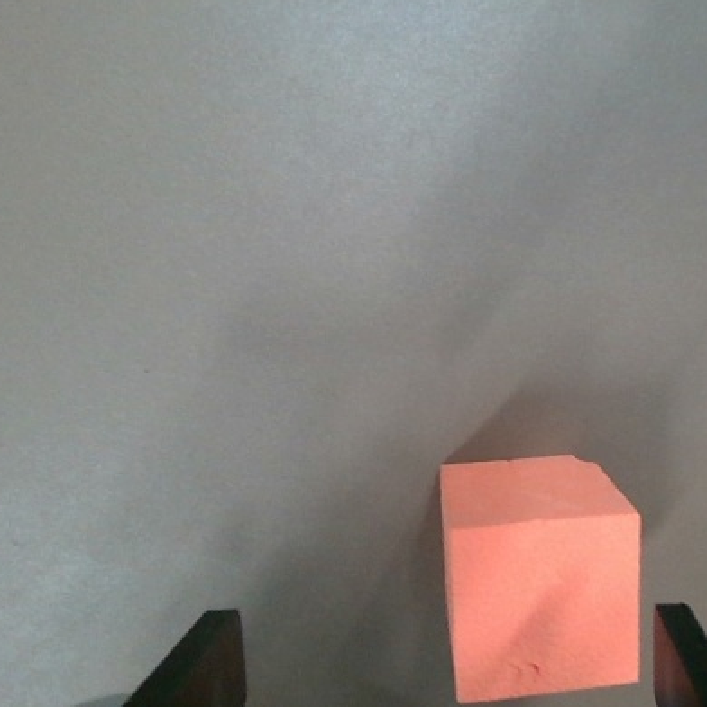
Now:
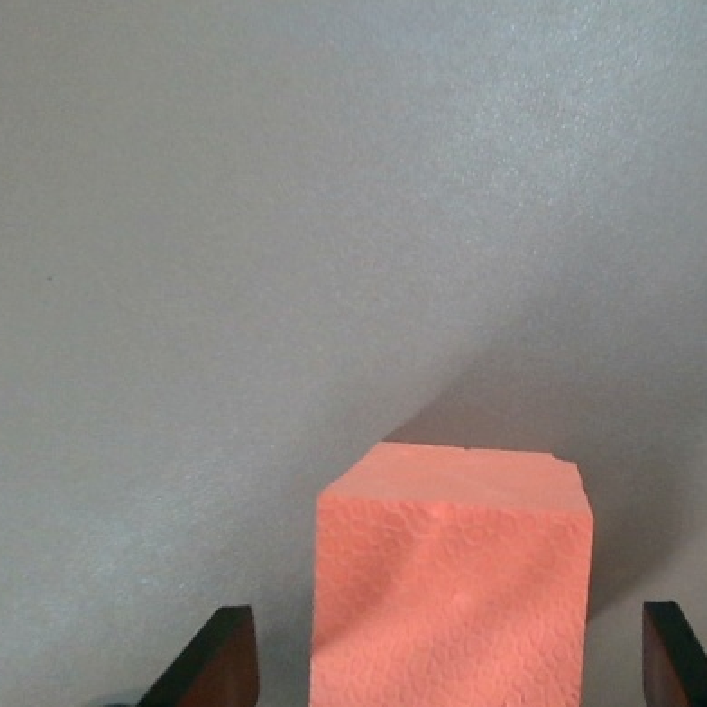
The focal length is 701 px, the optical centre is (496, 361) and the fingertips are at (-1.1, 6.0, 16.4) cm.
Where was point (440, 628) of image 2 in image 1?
[542, 603]
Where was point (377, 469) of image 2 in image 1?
[467, 495]
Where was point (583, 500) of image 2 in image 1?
[625, 500]
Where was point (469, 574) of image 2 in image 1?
[558, 564]
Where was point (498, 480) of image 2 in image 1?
[556, 490]
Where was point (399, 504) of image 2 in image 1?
[505, 525]
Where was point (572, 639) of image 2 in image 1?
[632, 596]
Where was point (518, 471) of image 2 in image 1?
[562, 477]
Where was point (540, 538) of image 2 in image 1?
[603, 533]
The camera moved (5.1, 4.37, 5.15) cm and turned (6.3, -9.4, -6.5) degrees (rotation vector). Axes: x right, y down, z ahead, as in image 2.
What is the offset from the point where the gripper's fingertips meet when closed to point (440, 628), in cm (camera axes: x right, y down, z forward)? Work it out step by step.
Match in image 1: (542, 603)
Lens distortion: small
With the camera's turn undone = (542, 603) rotated by (-6.3, 9.4, 6.5) degrees = (630, 710)
Parallax in x = 630 - 440 = 190 px
Pixels from centre = 630 - 496 = 134 px
Depth = (focal length × move right - pixels from centre × move ahead) / parallax = (701 × 5.1 - 134 × 5.15) / 190 = (3575.1 - 690.1) / 190 = 2885 / 190 = 15.2 cm
Right of the camera = (x - centre x) × depth / focal length = (440 - 496) × 15.2 / 701 = -1.2 cm
Down from the camera = (y - centre y) × depth / focal length = (628 - 361) × 15.2 / 701 = 5.8 cm
Offset = (right, down, depth) - fingertips = (-1.2, 5.8, 15.2) - (-1.1, 6.0, 16.4) = (-0.1, -0.2, -1.2) cm
Between the fingers? yes
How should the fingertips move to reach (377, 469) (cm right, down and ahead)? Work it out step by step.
Match in image 1: (467, 495)
Lens distortion: small
With the camera's turn undone = (467, 495) rotated by (-6.3, 9.4, 6.5) degrees = (563, 580)
Parallax in x = 563 - 377 = 186 px
Pixels from centre = 563 - 496 = 67 px
Depth = (focal length × move right - pixels from centre × move ahead) / parallax = (701 × 5.1 - 67 × 5.15) / 186 = (3575.1 - 345.05) / 186 = 3230.05 / 186 = 17.4 cm
Right of the camera = (x - centre x) × depth / focal length = (377 - 496) × 17.4 / 701 = -3.0 cm
Down from the camera = (y - centre y) × depth / focal length = (469 - 361) × 17.4 / 701 = 2.7 cm
Offset = (right, down, depth) - fingertips = (-3.0, 2.7, 17.4) - (-1.1, 6.0, 16.4) = (-1.9, -3.3, 1.0) cm
Between the fingers? no
